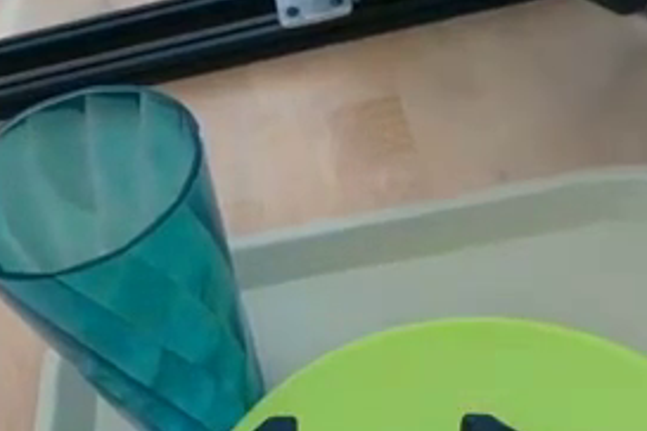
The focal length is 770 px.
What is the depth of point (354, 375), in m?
0.355
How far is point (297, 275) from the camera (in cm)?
41.0
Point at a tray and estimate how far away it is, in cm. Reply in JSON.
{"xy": [619, 252], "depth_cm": 38.1}
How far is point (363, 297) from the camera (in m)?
0.395
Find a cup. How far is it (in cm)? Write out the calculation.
Position in the image: (81, 219)
Edges: (7, 122), (255, 357)
Apparent size = sqrt((255 - 7)^2 + (357 - 122)^2) = 342 px
Physical size: about 13.5 cm
Distance from the camera = focal length * physical size / apparent size = 770 * 13.5 / 342 = 30.4 cm
